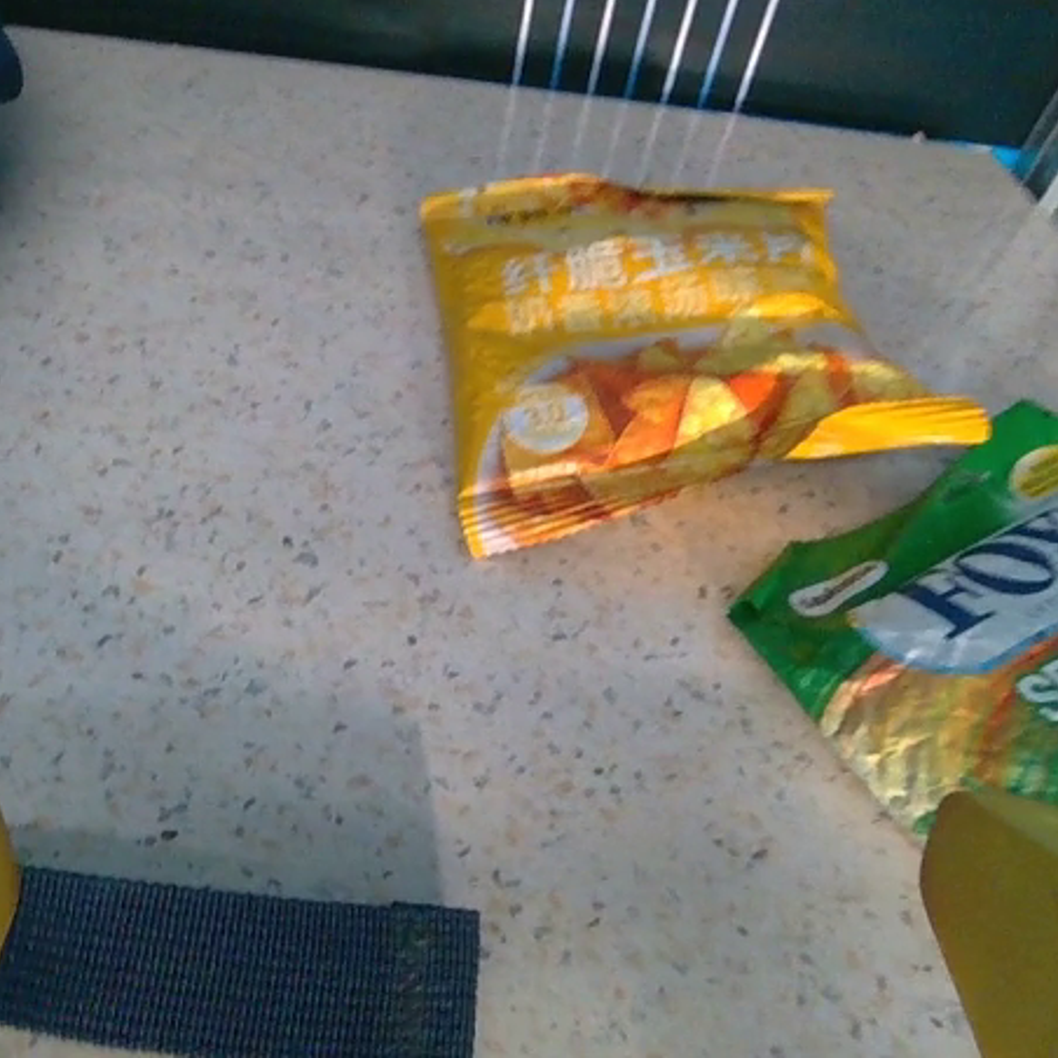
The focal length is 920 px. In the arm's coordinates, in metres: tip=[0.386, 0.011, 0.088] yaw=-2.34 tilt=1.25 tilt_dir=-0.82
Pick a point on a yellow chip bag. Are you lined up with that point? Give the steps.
Yellow chip bag: at (672, 356)
Spot straight below the gripper: (399, 1048)
Offset right in the image ~ 0.060 m
Offset up in the image ~ 0.151 m
Image right, in the arm's axes = (cos(yaw), sin(yaw)) = (cos(-2.34), sin(-2.34)) = (-0.696, -0.718)
Image up, in the arm's axes = (-sin(yaw), cos(yaw)) = (0.718, -0.696)
Move = offset right * image right + offset up * image up = 0.060 * (-0.696, -0.718) + 0.151 * (0.718, -0.696) = (0.067, -0.148) m
Goal = tip + move = (0.386, 0.011) + (0.067, -0.148) = (0.453, -0.137) m
Distance to move = sqrt(0.067**2 + (-0.148)**2) = 0.162 m
Lined up (within 0.02 m)? 0.162 >= 0.02, so no
